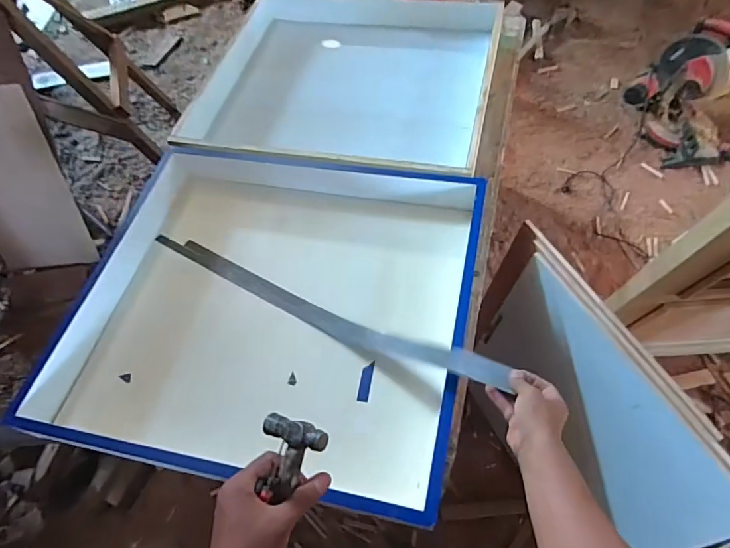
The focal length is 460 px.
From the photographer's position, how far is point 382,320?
1.04 meters

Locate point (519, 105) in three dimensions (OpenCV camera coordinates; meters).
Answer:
(0.818, -0.881, 2.469)

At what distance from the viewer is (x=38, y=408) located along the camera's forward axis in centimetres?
87.4

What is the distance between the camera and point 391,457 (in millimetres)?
799

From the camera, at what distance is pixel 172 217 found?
1.15 meters

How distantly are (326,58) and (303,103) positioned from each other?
0.20m

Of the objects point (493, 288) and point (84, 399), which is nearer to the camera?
point (84, 399)

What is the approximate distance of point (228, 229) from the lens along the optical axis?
1165mm

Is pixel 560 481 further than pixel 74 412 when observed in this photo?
No

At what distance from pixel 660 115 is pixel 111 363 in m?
2.52

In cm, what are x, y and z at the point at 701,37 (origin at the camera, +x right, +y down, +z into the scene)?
(145.9, -101.8, 201.3)

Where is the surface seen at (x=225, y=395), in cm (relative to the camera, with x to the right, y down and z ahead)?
(-26.8, 23.7, 88.9)

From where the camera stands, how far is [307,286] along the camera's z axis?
3.458ft

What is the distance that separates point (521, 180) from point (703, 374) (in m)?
1.14

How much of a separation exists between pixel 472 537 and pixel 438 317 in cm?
78.4

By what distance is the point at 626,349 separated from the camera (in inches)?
40.75

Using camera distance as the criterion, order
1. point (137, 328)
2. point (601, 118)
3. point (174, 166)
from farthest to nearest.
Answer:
point (601, 118) > point (174, 166) > point (137, 328)

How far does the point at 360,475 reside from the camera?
2.595 ft

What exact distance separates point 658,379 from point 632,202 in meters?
1.34

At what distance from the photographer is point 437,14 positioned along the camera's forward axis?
1514 millimetres

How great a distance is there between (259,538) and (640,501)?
103.6 cm

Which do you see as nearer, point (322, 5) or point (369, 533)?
point (369, 533)

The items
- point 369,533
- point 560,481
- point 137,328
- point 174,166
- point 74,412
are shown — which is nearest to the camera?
point 560,481
